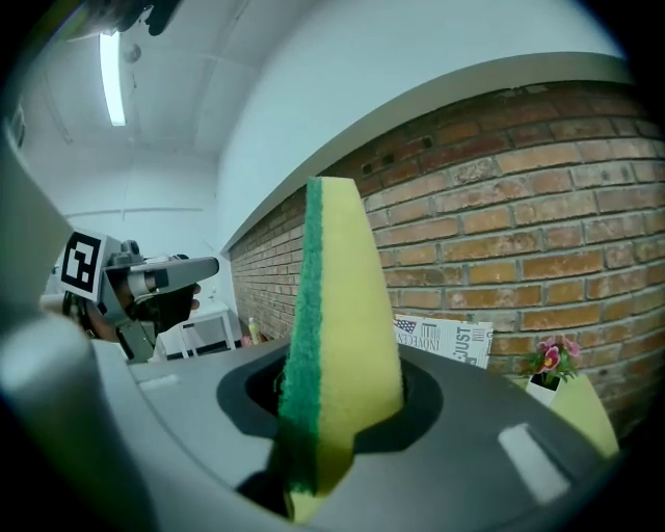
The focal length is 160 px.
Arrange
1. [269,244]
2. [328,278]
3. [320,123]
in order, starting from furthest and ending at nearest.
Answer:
1. [269,244]
2. [320,123]
3. [328,278]

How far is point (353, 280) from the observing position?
0.253 ft

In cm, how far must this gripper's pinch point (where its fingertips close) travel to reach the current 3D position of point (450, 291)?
36.9

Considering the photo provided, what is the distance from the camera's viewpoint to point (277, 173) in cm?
57.9

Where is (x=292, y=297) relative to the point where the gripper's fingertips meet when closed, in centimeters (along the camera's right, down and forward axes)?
(-21.7, 15.5, 73.5)

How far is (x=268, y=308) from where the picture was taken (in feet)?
3.656

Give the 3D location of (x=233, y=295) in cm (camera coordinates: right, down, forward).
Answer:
(-147.8, 52.6, 207.8)

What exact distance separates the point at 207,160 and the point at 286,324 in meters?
2.884

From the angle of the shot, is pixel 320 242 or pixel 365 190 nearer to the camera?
pixel 320 242

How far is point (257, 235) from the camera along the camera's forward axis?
1159 mm

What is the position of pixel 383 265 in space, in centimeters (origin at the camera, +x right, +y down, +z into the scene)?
(15.2, 1.6, 45.5)

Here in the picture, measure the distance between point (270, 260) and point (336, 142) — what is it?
32.33 inches

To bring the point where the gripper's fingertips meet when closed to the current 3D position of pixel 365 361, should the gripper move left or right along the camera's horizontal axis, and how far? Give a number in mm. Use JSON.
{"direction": "right", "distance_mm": 21}

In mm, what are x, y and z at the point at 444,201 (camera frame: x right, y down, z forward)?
(270, -144, 323)

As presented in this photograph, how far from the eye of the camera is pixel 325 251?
83 mm

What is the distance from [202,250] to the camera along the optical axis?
1893 millimetres

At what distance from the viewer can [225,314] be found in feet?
4.627

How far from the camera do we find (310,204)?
99mm

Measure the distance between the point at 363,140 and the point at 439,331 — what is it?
21.58 inches

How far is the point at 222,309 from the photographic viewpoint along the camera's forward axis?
55.18 inches

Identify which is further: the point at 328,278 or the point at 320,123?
the point at 320,123

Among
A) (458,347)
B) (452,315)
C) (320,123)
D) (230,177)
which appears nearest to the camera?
(458,347)

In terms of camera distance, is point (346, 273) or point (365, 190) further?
point (365, 190)

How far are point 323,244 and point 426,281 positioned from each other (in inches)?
15.04

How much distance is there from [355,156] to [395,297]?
481 mm

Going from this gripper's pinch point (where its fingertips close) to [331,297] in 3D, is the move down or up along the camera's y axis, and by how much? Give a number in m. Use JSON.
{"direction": "up", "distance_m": 0.036}

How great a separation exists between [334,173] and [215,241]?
2.302 metres
